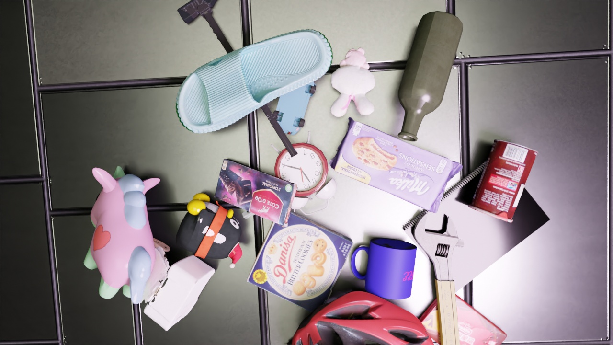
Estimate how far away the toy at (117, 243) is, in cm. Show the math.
Opposite edges: (119, 167), (107, 299)
Actual size ≈ 22.0 cm
Size in the image = √((119 - 107)² + (299 - 167)²) = 133 px
Focal length ≈ 440 px
Distance from the camera = focal length · actual size / size in the image = 440 · 22.0 / 133 = 72.8 cm
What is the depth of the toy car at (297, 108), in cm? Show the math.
Opposite edges: (311, 82), (293, 134)
Actual size ≈ 9.5 cm
Size in the image = √((311 - 293)² + (134 - 82)²) = 55 px
Distance from the camera = focal length · actual size / size in the image = 440 · 9.5 / 55 = 76.0 cm
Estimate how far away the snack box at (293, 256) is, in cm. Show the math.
Opposite edges: (317, 223), (282, 298)
Actual size ≈ 14.7 cm
Size in the image = √((317 - 282)² + (298 - 223)²) = 83 px
Distance from the camera = focal length · actual size / size in the image = 440 · 14.7 / 83 = 77.9 cm
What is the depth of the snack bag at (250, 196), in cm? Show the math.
Opposite edges: (218, 178), (291, 206)
Actual size ≈ 13.4 cm
Size in the image = √((291 - 218)² + (206 - 178)²) = 78 px
Distance from the camera = focal length · actual size / size in the image = 440 · 13.4 / 78 = 75.6 cm
